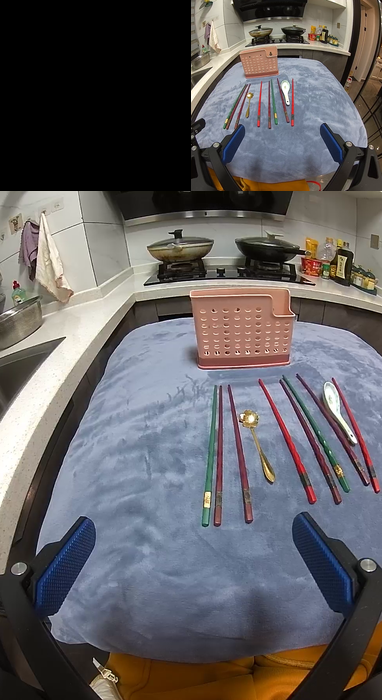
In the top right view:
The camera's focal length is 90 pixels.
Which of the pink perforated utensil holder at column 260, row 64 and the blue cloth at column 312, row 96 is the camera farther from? The pink perforated utensil holder
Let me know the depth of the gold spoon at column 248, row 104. Approximately 32.8cm
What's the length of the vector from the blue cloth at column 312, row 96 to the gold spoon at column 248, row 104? Approximately 24.6cm
